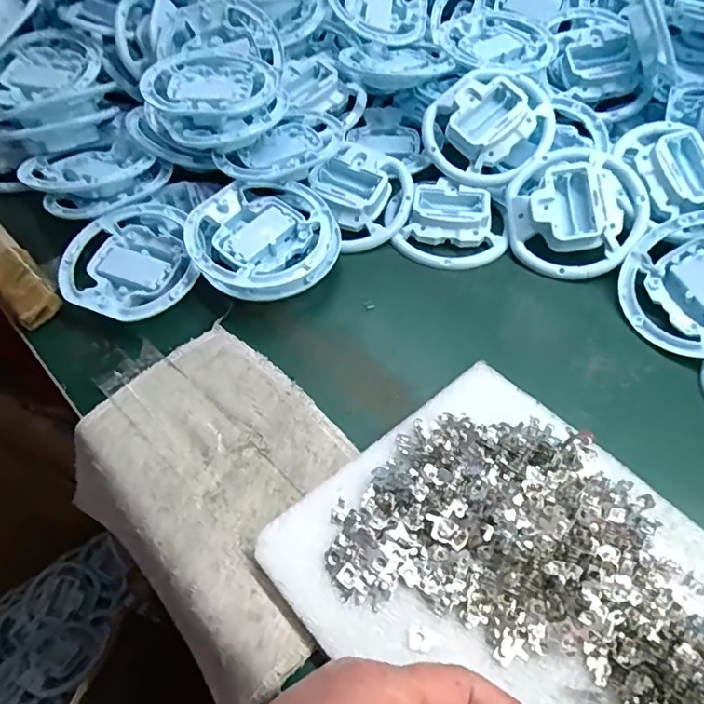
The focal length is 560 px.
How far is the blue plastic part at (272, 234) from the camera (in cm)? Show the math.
Opposite edges: (183, 239), (341, 239)
True size ≈ 11.6 cm
Size in pixels = 341 − 183 = 158 px
Depth = focal length × true size ÷ size in pixels = 560 × 11.6 ÷ 158 = 41.1 cm
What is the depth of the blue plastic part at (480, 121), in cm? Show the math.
Opposite edges: (437, 169), (538, 85)
True size ≈ 10.8 cm
Size in pixels = √((538 − 437)² + (169 − 85)²) = 131 px
Depth = focal length × true size ÷ size in pixels = 560 × 10.8 ÷ 131 = 46.2 cm
